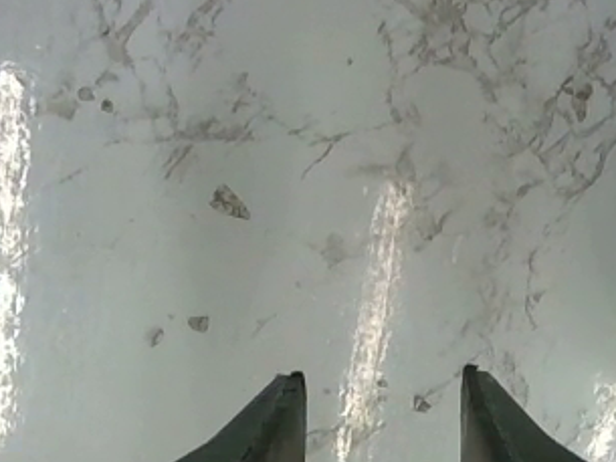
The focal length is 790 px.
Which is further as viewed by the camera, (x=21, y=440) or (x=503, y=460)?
(x=21, y=440)

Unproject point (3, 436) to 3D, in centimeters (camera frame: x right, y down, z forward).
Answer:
(-8.0, 5.5, 21.4)

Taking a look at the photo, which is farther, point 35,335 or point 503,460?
point 35,335

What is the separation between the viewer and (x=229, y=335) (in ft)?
0.72

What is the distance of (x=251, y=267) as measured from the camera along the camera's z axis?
217mm

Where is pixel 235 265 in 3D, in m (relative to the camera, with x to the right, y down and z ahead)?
(-0.019, 0.009, 0.216)

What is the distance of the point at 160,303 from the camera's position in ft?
0.70

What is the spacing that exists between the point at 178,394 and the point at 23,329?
4.3 cm

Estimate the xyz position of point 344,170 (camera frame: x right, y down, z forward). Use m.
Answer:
(0.010, -0.016, 0.217)

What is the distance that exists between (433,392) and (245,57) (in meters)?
0.11

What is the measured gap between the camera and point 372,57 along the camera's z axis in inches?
8.34

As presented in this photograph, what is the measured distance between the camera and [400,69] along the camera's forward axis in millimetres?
214

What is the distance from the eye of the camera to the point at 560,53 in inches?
8.69

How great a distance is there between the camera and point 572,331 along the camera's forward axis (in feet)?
0.78

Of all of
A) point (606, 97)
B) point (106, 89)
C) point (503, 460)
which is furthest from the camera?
point (606, 97)

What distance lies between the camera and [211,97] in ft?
0.68

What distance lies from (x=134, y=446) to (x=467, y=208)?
11.5 centimetres

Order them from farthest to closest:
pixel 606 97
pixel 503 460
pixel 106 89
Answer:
pixel 606 97
pixel 106 89
pixel 503 460

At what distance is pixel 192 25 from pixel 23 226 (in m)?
0.07

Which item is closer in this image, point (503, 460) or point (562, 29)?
point (503, 460)

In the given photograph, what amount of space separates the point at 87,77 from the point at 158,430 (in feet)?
0.31

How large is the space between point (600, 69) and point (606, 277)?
63mm

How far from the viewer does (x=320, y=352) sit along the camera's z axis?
0.23 meters
